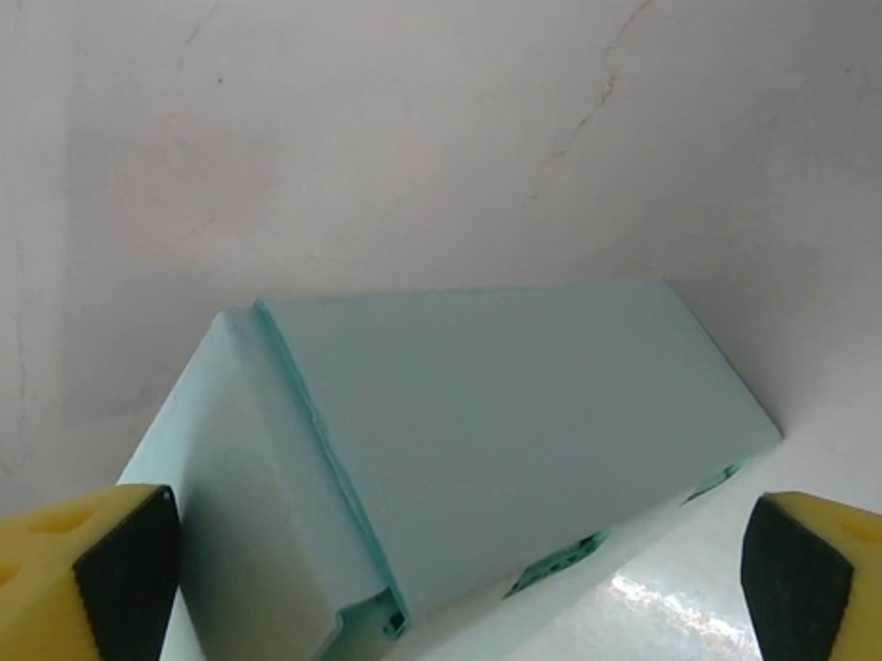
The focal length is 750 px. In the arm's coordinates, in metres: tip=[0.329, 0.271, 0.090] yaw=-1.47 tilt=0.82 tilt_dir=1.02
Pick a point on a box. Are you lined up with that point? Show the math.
Box: at (498, 429)
Where the gripper would land if lowered straight down: (466, 524)
Gap right in the image ≈ 0.002 m
Gap up in the image ≈ 0.012 m
Image right, in the arm's axes = (cos(yaw), sin(yaw)) = (cos(-1.47), sin(-1.47)) = (0.101, -0.995)
Image up, in the arm's axes = (-sin(yaw), cos(yaw)) = (0.995, 0.101)
Move = gap right × image right + gap up × image up = 0.002 × (0.101, -0.995) + 0.012 × (0.995, 0.101) = (0.012, -0.001) m
New position = tip + move = (0.329, 0.271) + (0.012, -0.001) = (0.341, 0.270) m
Length of the move = √(0.012² + (-0.001)²) = 0.012 m
Lined up (within 0.02 m)? 0.012 < 0.02, so yes
